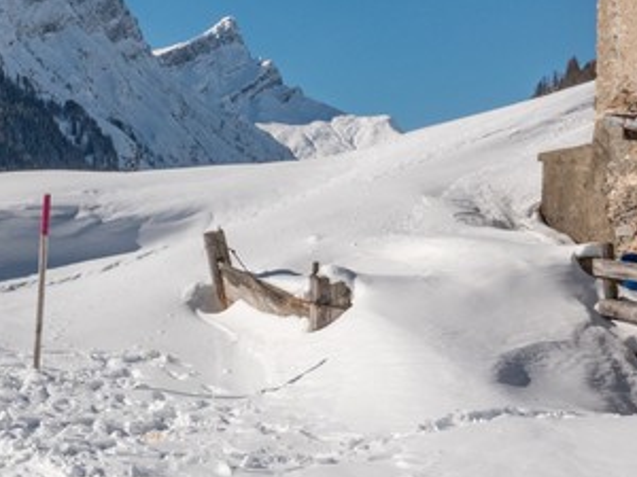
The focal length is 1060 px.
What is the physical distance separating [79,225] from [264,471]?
15628 mm

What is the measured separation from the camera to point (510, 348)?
1195 cm

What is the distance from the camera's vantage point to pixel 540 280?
1331 cm

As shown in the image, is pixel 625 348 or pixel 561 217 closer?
pixel 625 348

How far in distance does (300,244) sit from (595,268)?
7.03m

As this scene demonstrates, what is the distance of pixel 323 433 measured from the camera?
9.76 m

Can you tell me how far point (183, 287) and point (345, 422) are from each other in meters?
6.90

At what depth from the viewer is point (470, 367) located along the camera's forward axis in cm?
1128

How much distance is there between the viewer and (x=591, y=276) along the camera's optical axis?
1388 cm

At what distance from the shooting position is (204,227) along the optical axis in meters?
23.2

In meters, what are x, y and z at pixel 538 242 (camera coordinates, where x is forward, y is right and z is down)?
(16.25, 3.03, 0.03)

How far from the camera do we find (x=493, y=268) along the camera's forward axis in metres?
13.6

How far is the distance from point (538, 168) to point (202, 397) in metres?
12.7

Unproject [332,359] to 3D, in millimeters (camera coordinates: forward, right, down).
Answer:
(12056, 97, 1317)

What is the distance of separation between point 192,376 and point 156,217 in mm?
11033

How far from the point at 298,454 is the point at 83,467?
199cm

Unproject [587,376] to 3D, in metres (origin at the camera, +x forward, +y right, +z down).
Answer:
(11.92, 2.67, 1.40)

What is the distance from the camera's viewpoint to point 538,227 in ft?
65.1

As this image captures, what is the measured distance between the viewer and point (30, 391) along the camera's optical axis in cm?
1078
